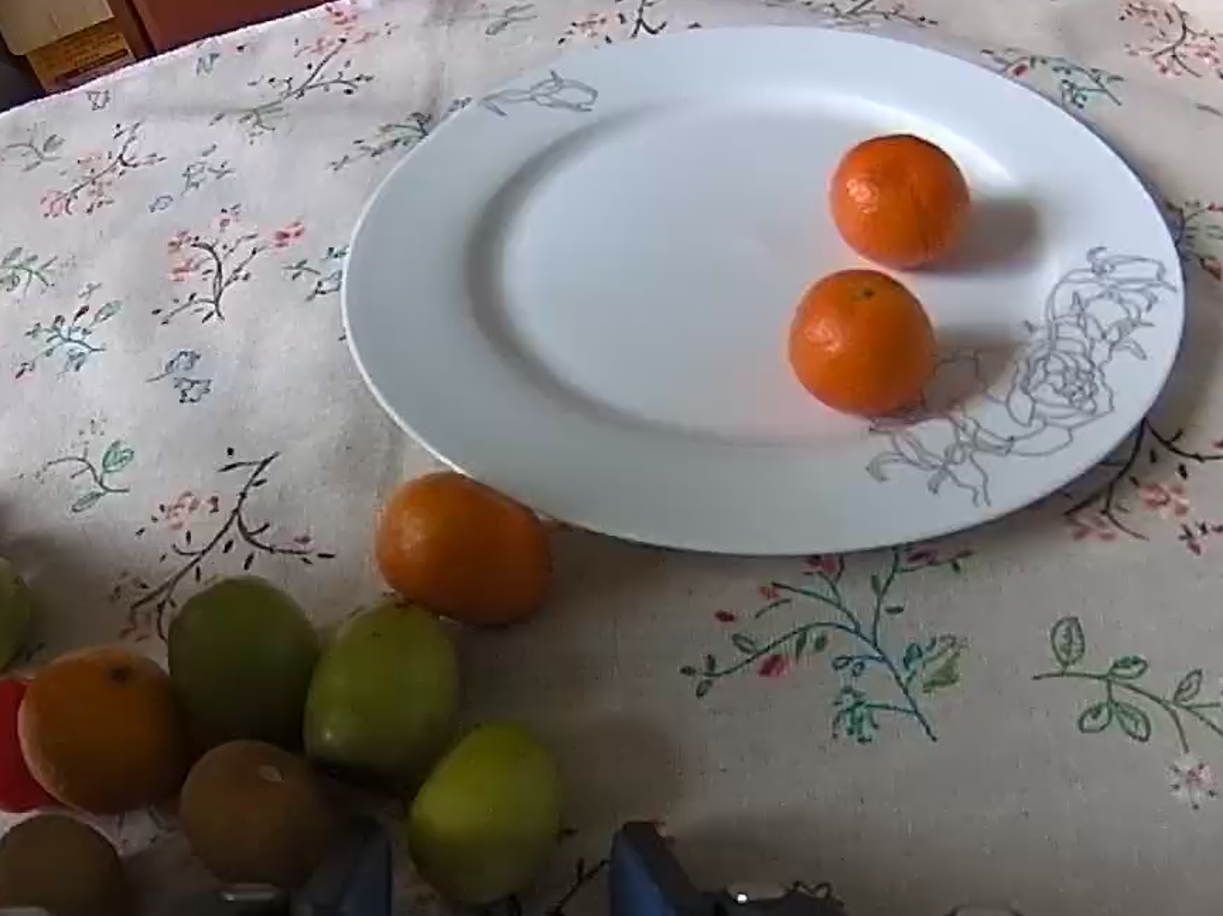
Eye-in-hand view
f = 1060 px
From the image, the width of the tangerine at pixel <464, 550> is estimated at 3 cm.
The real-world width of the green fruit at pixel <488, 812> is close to 3 cm.
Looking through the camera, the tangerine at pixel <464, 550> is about 19 cm away.
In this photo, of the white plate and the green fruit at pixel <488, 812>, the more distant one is the white plate.
